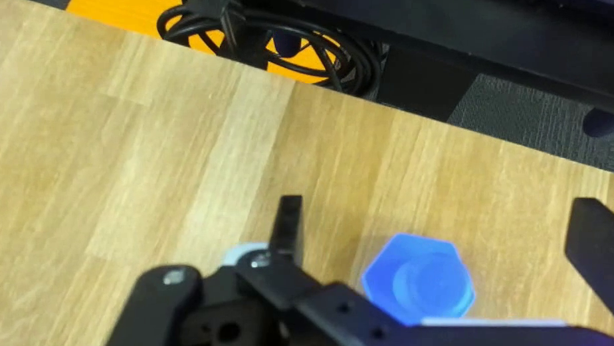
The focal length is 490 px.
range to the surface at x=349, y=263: 9.1 inches
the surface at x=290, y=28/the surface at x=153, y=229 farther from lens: the surface at x=290, y=28
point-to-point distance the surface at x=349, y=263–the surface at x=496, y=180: 3.3 inches
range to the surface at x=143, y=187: 9.7 inches
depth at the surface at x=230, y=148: 9.7 inches
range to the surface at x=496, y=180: 9.2 inches
